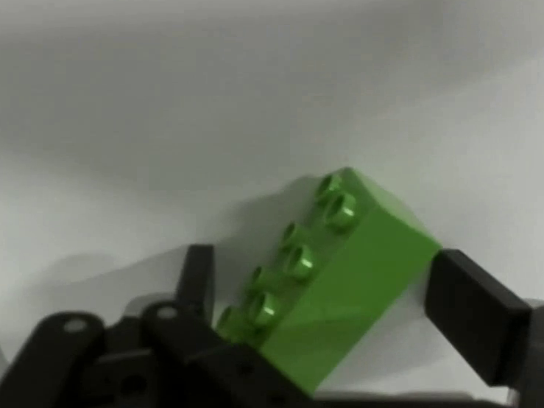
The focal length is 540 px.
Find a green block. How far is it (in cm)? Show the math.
Pixel: (345, 288)
Opposite edges: (279, 245), (378, 319)
Size in the image = sqrt((378 - 279)**2 + (319 - 245)**2) = 124 px
Real size ~ 3.3 cm
Distance = focal length * real size / size in the image = 540 * 3.3 / 124 = 14.4 cm
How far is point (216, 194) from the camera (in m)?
0.15
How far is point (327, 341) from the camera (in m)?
0.14
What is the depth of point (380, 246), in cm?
12.6
